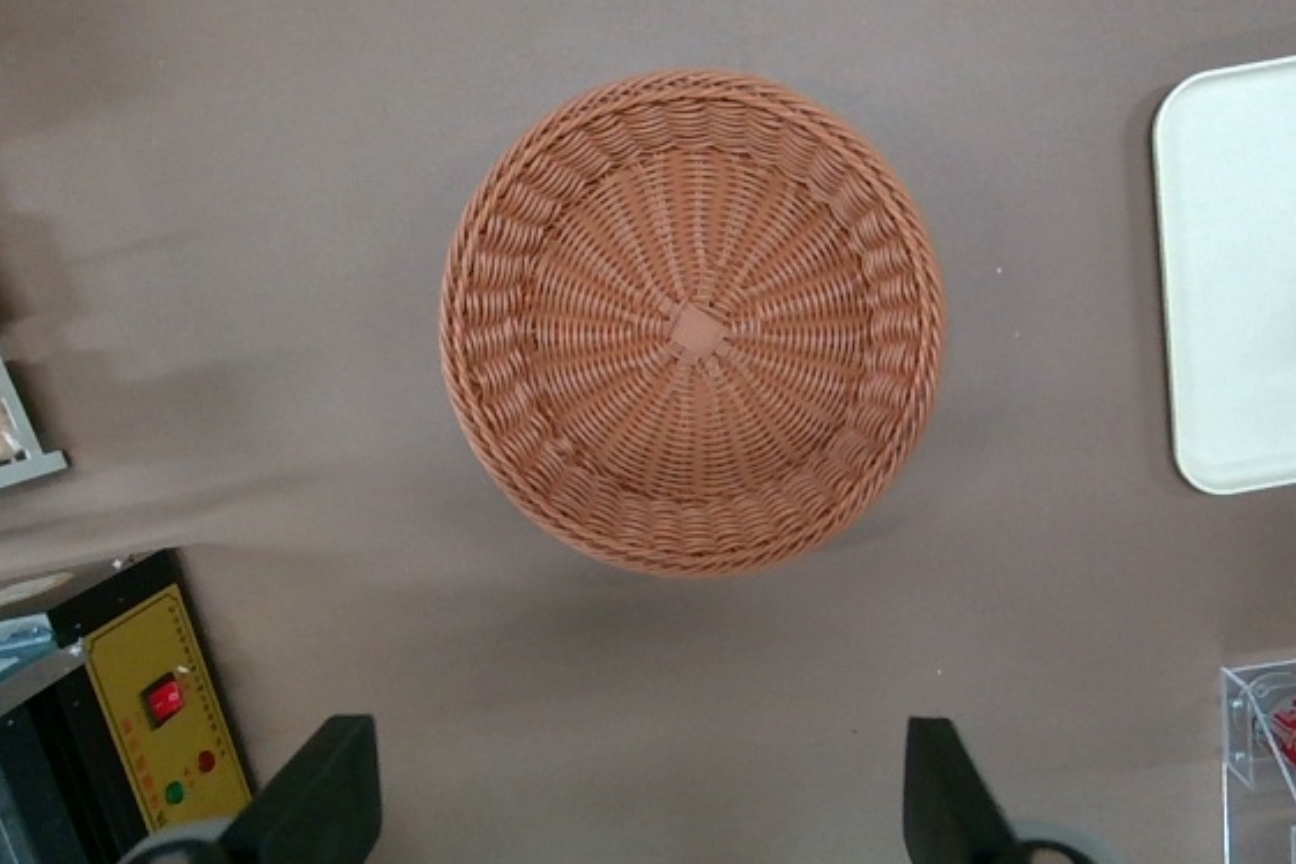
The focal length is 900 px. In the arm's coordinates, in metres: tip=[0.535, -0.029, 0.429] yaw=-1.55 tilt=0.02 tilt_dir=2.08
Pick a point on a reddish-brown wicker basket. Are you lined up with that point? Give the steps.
Reddish-brown wicker basket: at (691, 282)
Going straight down, the gripper lands at: (703, 413)
Gap right in the image ~ -0.006 m
Gap up in the image ~ 0.082 m
Image right, in the arm's axes = (cos(yaw), sin(yaw)) = (cos(-1.55), sin(-1.55)) = (0.021, -1.000)
Image up, in the arm's axes = (-sin(yaw), cos(yaw)) = (1.000, 0.021)
Move = gap right * image right + gap up * image up = -0.006 * (0.021, -1.000) + 0.082 * (1.000, 0.021) = (0.082, 0.008) m
Goal = tip + move = (0.535, -0.029) + (0.082, 0.008) = (0.617, -0.021) m
Length of the move = sqrt(0.082**2 + 0.008**2) = 0.082 m
Lined up (within 0.02 m)? 0.082 >= 0.02, so no
